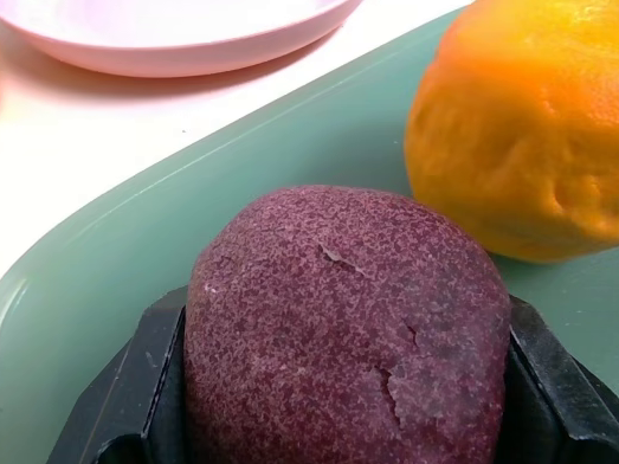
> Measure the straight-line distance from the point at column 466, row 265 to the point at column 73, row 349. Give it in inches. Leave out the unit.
4.0
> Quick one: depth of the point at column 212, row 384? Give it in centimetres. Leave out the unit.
6.5
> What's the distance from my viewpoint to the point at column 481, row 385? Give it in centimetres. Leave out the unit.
6.4
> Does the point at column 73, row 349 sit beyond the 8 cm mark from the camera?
yep
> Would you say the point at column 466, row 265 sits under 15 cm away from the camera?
yep
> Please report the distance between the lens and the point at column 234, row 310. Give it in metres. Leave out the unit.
0.067
